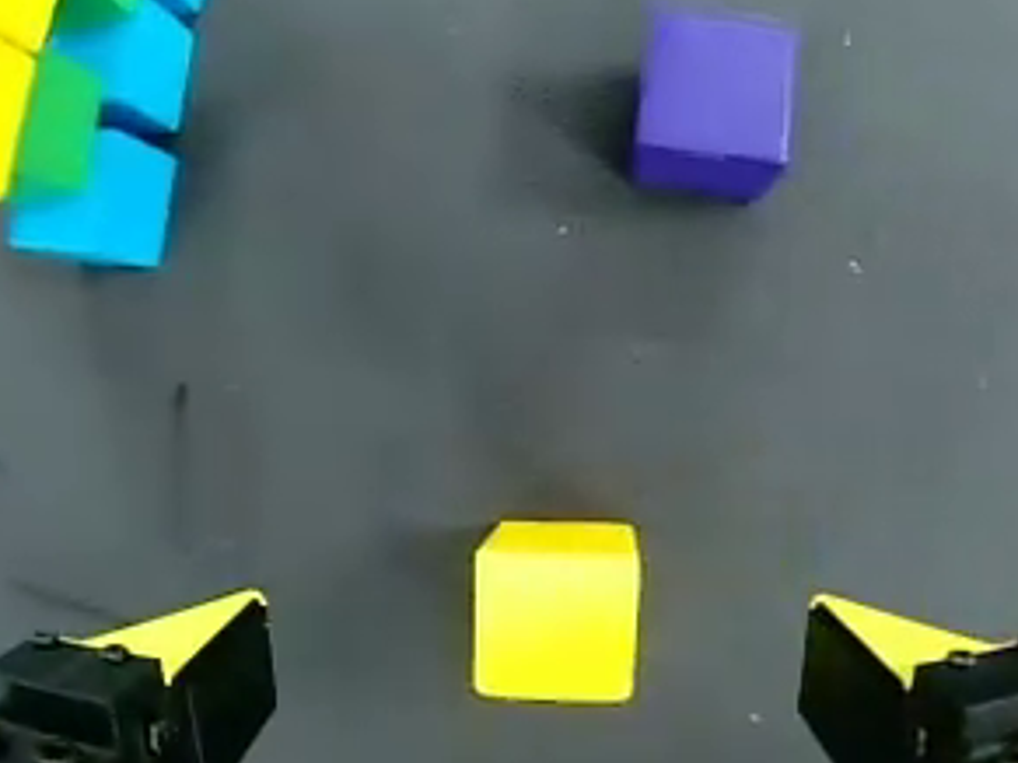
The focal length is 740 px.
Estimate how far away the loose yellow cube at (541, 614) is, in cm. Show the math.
Actual size ≈ 3.0 cm
Opposite edges: (474, 614), (638, 614)
Size in pixels = 638 - 474 = 164 px
Distance from the camera = focal length × actual size / size in pixels = 740 × 3.0 / 164 = 13.5 cm
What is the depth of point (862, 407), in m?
0.154
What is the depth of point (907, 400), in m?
0.153
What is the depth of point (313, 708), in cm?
16.1
